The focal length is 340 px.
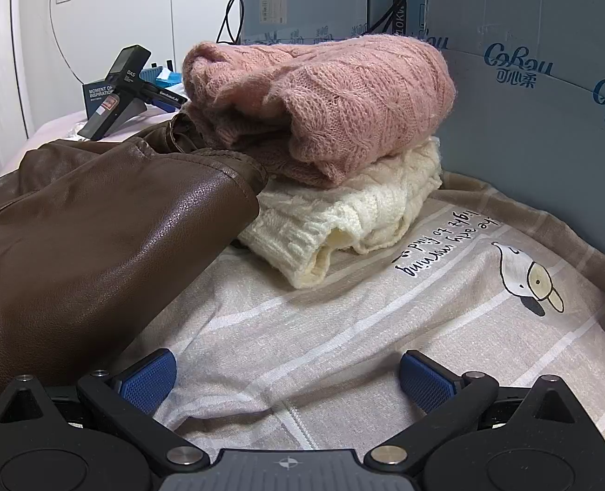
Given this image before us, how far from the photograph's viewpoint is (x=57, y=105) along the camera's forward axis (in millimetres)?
1422

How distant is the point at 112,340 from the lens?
0.376ft

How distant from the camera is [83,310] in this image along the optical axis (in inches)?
4.31

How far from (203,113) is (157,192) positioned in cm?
12.0

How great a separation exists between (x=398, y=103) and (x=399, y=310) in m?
0.108

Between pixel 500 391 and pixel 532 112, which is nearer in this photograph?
pixel 500 391

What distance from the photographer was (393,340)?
14.3 cm

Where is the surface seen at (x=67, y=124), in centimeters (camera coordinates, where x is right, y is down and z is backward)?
(-55.7, -30.5, -66.6)

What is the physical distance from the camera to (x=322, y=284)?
18.0cm

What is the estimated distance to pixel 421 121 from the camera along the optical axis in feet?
0.620

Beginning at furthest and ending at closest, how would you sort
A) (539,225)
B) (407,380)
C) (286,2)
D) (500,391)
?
1. (286,2)
2. (539,225)
3. (407,380)
4. (500,391)

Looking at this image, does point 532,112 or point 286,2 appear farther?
point 286,2

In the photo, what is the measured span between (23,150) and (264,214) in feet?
2.165

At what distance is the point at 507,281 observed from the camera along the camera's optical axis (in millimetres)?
178

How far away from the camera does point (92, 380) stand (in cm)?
7.6

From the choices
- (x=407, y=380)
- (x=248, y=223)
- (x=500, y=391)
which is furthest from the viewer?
(x=248, y=223)

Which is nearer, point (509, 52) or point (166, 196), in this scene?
point (166, 196)

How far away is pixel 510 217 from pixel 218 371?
0.224m

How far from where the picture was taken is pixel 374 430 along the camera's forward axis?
0.380ft

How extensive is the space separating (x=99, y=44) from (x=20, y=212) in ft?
6.178

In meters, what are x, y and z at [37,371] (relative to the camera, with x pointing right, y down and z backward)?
(-0.094, 0.043, -0.092)

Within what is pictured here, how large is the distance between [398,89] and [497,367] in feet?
0.494

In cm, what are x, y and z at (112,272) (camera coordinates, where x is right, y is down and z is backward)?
(-7.4, 1.0, -12.2)
